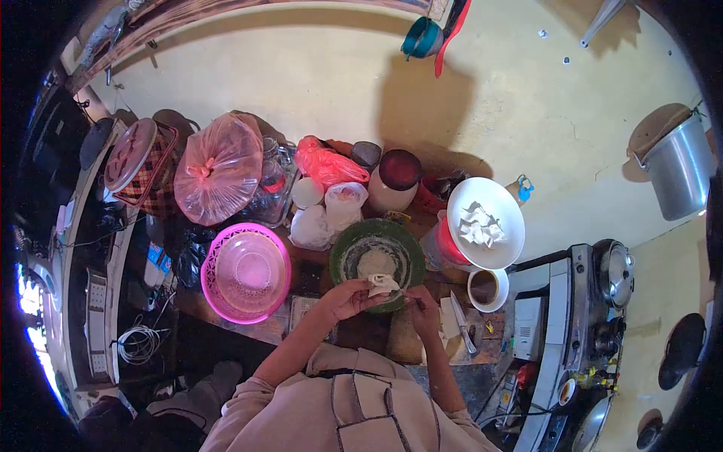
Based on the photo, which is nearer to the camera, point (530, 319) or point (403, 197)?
point (403, 197)

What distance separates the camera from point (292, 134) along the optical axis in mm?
650

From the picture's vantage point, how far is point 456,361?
1.865 feet

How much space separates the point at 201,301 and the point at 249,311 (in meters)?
0.187

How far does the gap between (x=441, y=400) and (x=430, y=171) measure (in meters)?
0.581

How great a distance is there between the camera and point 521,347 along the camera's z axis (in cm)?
125.4

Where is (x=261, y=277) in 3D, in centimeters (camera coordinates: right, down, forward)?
(-30.6, 14.1, 58.7)

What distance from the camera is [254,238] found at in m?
0.582

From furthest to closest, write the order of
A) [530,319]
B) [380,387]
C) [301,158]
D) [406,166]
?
[530,319] → [301,158] → [406,166] → [380,387]

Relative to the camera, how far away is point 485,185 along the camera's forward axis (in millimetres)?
449

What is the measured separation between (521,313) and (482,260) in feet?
4.578

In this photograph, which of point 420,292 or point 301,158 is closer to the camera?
point 420,292

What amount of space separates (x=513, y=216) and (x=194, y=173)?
0.751 meters

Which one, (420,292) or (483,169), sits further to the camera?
(483,169)

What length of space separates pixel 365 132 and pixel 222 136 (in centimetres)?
40.0

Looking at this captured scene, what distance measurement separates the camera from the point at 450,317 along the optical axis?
24.16 inches

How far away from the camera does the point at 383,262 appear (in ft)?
2.131

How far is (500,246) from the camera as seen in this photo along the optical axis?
43.3 centimetres

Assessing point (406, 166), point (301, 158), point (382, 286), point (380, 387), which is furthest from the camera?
point (301, 158)

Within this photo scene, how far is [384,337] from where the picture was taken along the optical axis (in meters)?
0.576

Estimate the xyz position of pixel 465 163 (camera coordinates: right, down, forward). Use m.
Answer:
(0.277, -0.186, 0.623)

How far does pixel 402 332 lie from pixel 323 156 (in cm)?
50.5

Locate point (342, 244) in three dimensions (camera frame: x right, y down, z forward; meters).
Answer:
(-0.077, 0.046, 0.613)
